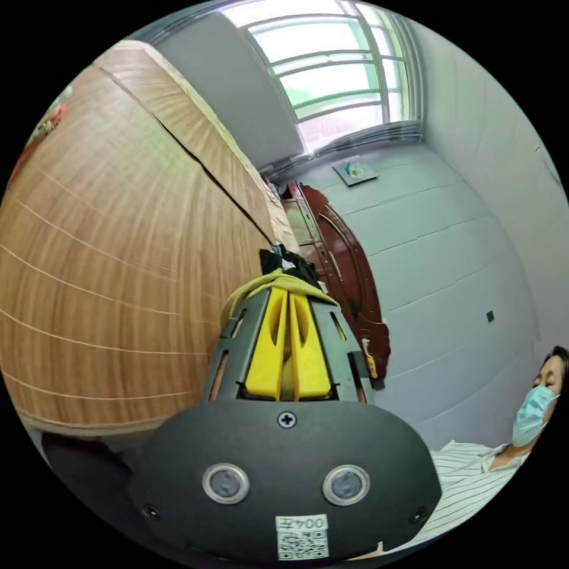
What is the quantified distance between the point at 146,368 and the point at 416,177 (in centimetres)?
311.6

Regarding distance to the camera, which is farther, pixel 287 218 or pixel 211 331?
pixel 287 218

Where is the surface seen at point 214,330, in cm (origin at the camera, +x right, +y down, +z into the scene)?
(-16.6, 9.4, 35.6)

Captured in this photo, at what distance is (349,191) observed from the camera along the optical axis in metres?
1.919

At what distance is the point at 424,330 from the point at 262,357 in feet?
5.806

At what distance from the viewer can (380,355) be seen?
122.6 cm

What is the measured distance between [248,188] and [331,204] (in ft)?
4.335

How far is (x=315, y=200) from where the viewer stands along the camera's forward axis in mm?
1911

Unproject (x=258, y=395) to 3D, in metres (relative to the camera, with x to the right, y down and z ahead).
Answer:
(-0.012, 0.044, 0.060)

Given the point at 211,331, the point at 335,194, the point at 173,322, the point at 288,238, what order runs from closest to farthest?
the point at 173,322 < the point at 211,331 < the point at 288,238 < the point at 335,194

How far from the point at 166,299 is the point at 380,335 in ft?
4.927

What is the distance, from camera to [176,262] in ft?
1.049

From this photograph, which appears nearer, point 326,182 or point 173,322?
point 173,322

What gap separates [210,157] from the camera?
59.2cm

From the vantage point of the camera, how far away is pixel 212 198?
0.546 meters

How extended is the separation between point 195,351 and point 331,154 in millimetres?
2935

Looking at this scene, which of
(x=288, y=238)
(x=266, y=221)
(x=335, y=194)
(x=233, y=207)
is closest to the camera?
(x=233, y=207)

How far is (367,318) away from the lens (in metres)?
1.344

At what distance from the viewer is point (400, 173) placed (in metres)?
1.746

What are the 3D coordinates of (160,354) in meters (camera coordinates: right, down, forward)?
(-0.206, 0.105, 0.214)

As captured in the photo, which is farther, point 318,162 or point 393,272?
point 318,162

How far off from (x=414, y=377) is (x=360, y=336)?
71.9 centimetres

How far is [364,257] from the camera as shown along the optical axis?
1543mm
